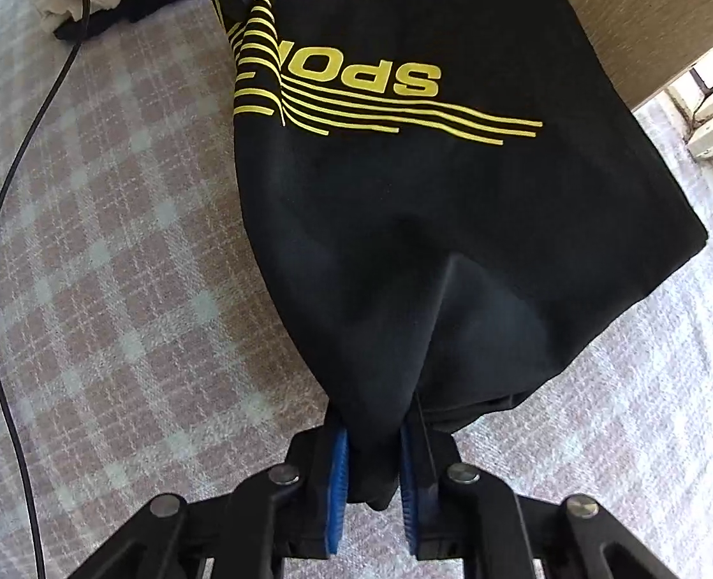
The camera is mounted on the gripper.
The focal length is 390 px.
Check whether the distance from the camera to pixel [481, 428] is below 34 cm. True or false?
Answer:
True
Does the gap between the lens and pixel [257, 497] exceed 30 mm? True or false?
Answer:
True
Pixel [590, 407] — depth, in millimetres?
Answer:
189
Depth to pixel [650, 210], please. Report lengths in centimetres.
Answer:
15.9
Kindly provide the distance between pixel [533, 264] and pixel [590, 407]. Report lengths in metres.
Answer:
0.102
